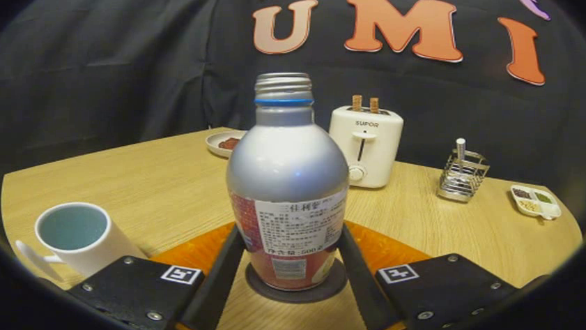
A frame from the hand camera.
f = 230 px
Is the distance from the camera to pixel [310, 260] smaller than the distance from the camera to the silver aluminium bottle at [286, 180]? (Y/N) N.
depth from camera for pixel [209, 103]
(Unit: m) 0.932m.
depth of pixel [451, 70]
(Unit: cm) 52.0cm.
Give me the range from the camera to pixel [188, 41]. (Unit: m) 0.777m.
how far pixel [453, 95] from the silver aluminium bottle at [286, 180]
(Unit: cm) 71.7cm.
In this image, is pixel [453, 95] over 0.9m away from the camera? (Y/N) N.
